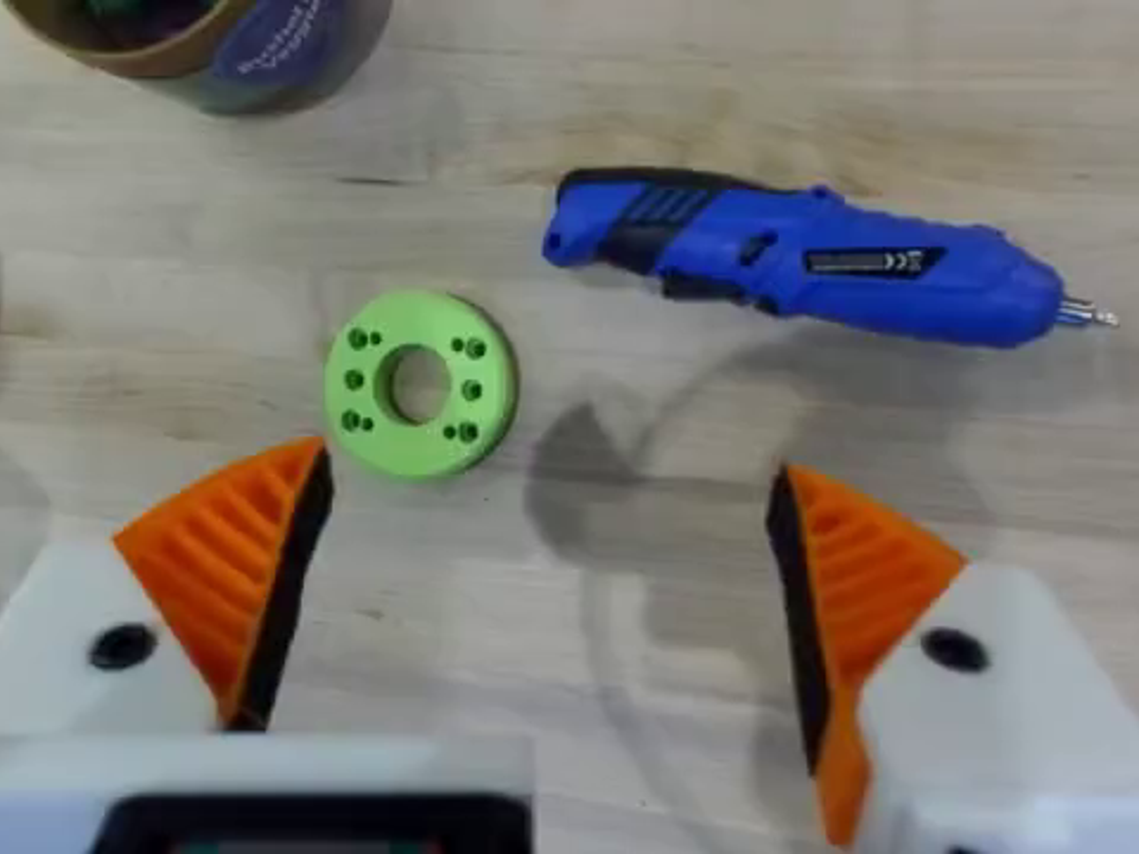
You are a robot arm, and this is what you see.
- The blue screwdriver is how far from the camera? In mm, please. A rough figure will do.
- ~343 mm
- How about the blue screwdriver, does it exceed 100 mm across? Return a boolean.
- False
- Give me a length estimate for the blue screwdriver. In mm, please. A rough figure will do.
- ~200 mm
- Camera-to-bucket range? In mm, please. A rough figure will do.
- ~367 mm
